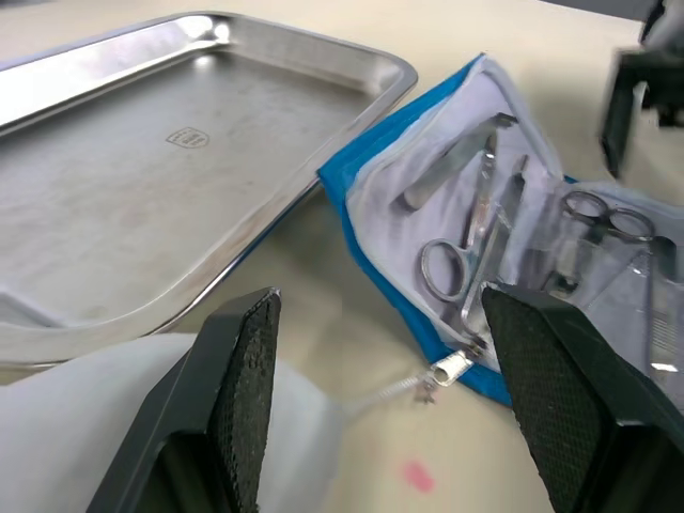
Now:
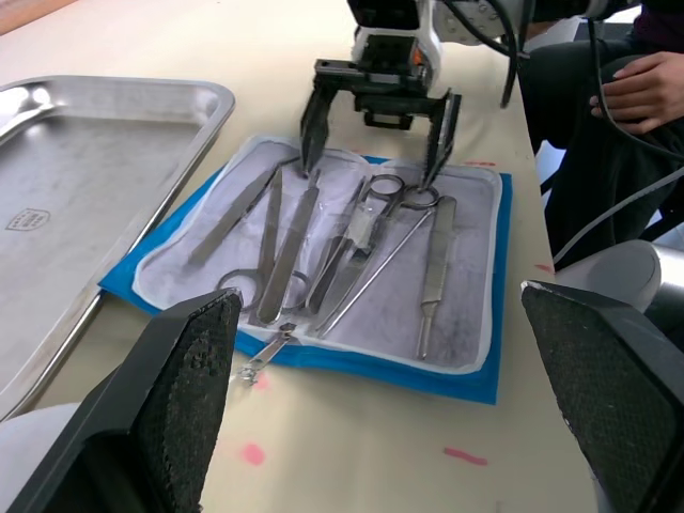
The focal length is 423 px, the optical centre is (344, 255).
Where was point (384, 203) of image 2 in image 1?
[586, 227]
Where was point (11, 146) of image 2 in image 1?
[181, 68]
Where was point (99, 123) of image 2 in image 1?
[268, 68]
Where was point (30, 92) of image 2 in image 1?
[214, 24]
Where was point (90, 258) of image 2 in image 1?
[247, 192]
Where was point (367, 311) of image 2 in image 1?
hidden
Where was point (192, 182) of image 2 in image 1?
hidden
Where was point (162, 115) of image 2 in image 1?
[333, 76]
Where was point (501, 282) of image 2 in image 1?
out of view
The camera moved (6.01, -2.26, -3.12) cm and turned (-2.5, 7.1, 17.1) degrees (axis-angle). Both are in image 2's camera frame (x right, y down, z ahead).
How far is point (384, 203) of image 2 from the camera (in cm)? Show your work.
Match in image 1: (586, 227)
Lens distortion: small
Without the rotation = (586, 227) rotated by (2.5, -7.1, -17.1) degrees = (503, 152)
Shift in x = 503 - 384 = 119 px
Pixels from centre = 503 - 344 = 159 px
Depth = (focal length * move right - pixels from centre * move ahead) / shift = (423 * 6.01 - 159 * (-3.12)) / 119 = (2542.23 - (-496.08)) / 119 = 3038.31 / 119 = 25.5 cm
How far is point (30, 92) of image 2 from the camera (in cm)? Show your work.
Match in image 1: (214, 24)
Lens distortion: small
Without the rotation = (214, 24) rotated by (2.5, -7.1, -17.1) degrees = (79, 46)
Shift in x = 79 - 30 = 49 px
Pixels from centre = 79 - 344 = -265 px
Depth = (focal length * move right - pixels from centre * move ahead) / shift = (423 * 6.01 - (-265) * (-3.12)) / 49 = (2542.23 - 826.8) / 49 = 1715.43 / 49 = 35.0 cm
